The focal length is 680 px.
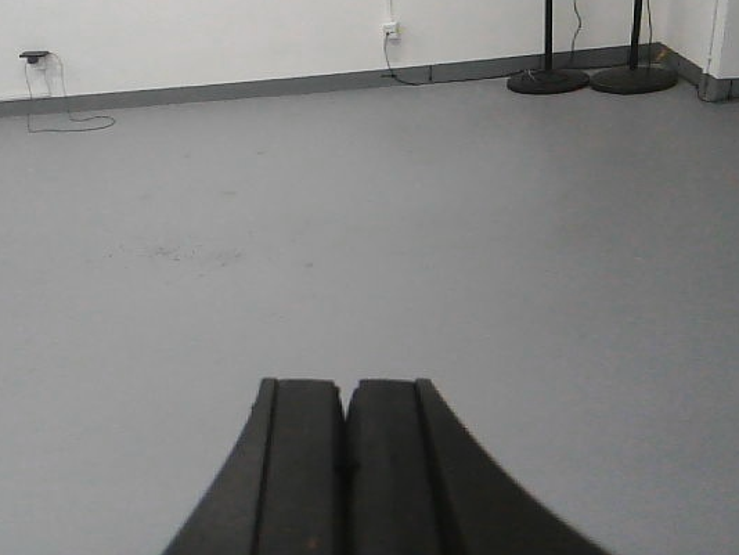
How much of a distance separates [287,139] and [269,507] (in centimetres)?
309.1

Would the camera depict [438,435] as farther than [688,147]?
No

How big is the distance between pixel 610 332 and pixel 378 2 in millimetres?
2526

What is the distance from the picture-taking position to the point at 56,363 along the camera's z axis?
172.3 centimetres

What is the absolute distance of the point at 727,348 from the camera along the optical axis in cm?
153.6

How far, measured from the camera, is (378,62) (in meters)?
3.692

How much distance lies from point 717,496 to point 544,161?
5.155ft

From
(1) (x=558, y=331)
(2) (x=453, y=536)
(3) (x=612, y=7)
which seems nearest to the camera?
(2) (x=453, y=536)

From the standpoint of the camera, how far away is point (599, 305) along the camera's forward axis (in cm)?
172.1

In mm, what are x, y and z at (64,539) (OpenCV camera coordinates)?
(-548, 470, 1247)

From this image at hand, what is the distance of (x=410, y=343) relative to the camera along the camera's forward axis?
1.656m

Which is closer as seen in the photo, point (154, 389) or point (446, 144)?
point (154, 389)

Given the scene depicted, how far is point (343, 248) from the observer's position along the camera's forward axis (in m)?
2.118

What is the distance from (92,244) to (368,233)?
3.140 feet

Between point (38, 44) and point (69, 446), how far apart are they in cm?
314.1

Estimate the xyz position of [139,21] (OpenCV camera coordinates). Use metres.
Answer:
(-1.262, -1.406, 3.682)

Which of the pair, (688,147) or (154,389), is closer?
(154,389)

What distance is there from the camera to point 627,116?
113.32 inches

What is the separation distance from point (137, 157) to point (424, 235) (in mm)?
1635

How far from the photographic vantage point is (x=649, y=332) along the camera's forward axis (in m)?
1.605

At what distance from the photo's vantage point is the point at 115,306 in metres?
1.942

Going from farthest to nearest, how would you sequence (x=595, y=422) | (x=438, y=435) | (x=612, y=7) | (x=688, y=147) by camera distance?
(x=612, y=7) > (x=688, y=147) > (x=595, y=422) > (x=438, y=435)

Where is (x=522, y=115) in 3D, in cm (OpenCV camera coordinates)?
(67.7, -72.0, 304.4)
